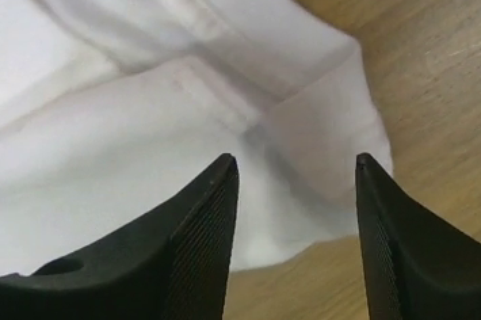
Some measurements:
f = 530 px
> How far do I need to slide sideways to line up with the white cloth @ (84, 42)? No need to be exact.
left by 7 centimetres
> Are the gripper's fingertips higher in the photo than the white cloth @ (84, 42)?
no
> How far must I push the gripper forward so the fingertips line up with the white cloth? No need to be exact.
~5 centimetres
